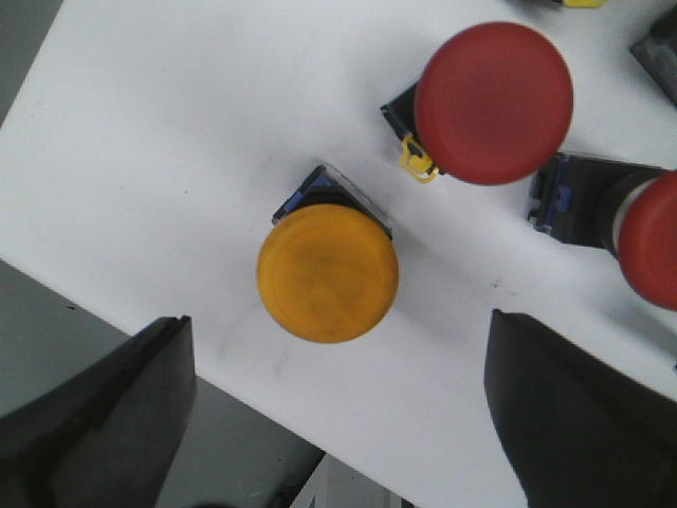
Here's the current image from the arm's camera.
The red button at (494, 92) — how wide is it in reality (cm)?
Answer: ~3.8cm
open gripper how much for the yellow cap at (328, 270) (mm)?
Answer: ~38mm
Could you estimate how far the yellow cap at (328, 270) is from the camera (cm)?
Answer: ~13.6cm
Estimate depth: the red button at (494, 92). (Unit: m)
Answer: ~0.124m
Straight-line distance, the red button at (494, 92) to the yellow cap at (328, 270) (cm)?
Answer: ~6.0cm
